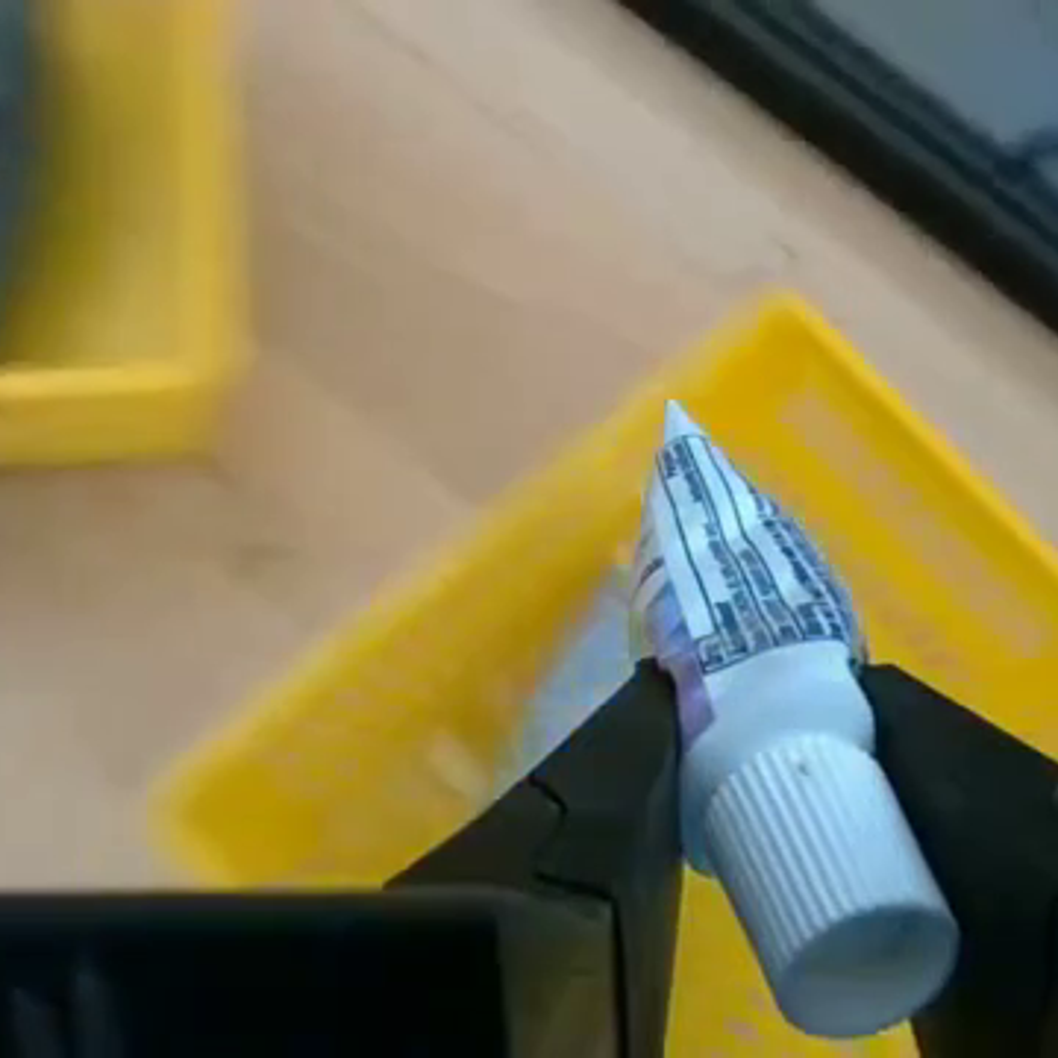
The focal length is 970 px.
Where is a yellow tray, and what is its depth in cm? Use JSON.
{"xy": [959, 621], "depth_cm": 20.1}
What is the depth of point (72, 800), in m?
0.18
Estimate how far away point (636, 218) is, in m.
0.27
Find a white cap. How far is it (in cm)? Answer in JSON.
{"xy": [830, 877], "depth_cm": 7.2}
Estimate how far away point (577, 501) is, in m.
0.17
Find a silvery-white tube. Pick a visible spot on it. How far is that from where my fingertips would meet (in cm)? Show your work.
Where the fingertips would meet: pixel (762, 704), depth ≈ 10.9 cm
Silvery-white tube: pixel (739, 592), depth ≈ 9.8 cm
Ahead = object depth - fingertip depth = 9.8 - 10.9 = -1.1 cm
Right of the fingertips ≈ -0.3 cm
Down from the fingertips ≈ -1.3 cm
Straight-line distance = √(ahead² + right² + down²) = √((-1.1)² + (-0.3)² + (-1.3)²) = 1.7 cm
